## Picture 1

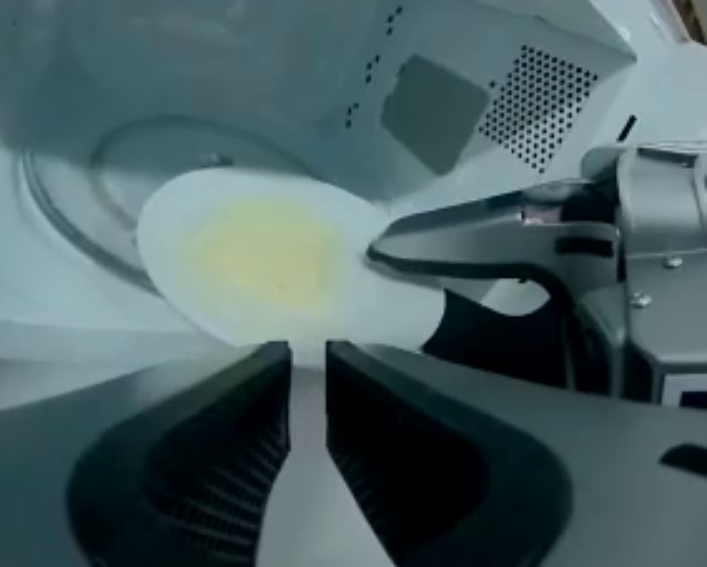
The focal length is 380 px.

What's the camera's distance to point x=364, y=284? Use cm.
17.1 cm

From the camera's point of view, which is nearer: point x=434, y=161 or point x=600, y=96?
Point x=600, y=96

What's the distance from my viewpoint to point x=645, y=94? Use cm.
17.1 cm

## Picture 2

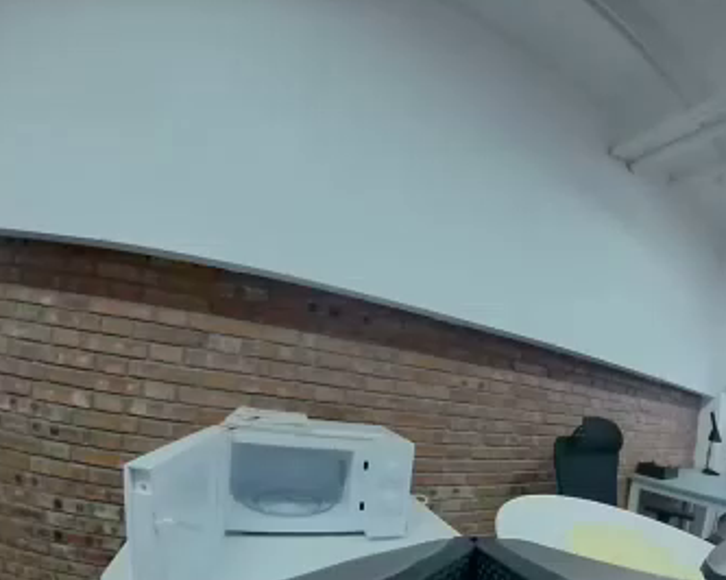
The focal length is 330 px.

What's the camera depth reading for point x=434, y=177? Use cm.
125.5 cm

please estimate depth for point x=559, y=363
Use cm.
139.3 cm

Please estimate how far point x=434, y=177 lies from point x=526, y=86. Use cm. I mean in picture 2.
88.2 cm

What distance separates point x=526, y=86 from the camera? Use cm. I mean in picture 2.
151.9 cm

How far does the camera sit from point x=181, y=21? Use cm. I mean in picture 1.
24.0 cm

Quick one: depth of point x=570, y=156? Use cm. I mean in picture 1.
19.1 cm

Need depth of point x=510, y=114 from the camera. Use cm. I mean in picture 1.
21.5 cm

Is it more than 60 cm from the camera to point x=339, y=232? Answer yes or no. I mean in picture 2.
Yes

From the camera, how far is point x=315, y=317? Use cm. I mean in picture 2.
118.7 cm

